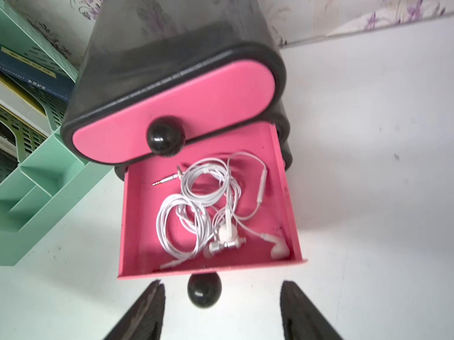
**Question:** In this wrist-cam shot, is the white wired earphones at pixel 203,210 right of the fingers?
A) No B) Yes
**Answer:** A

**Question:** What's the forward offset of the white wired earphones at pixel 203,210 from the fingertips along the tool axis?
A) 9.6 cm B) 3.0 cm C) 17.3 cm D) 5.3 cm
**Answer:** A

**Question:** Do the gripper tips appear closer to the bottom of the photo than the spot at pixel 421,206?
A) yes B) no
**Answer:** A

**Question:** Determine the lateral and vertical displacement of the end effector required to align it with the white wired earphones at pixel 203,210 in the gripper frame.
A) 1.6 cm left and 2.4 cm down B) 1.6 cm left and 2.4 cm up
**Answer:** A

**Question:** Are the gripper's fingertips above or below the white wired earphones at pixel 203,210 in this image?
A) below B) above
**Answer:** A

